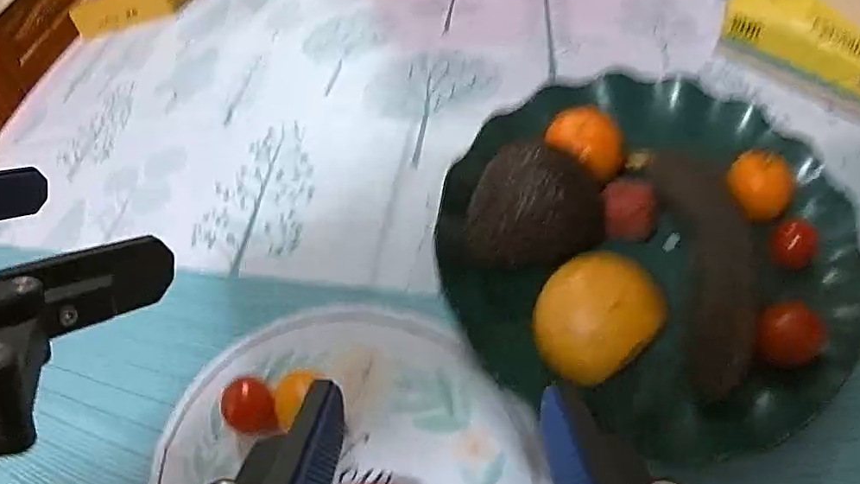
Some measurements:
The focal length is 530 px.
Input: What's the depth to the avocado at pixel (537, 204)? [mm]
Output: 232 millimetres.
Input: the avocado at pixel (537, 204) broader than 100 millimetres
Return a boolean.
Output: False
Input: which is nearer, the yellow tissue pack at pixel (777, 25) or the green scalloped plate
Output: The green scalloped plate.
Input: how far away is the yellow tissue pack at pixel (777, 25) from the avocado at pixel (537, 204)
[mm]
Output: 258 millimetres.
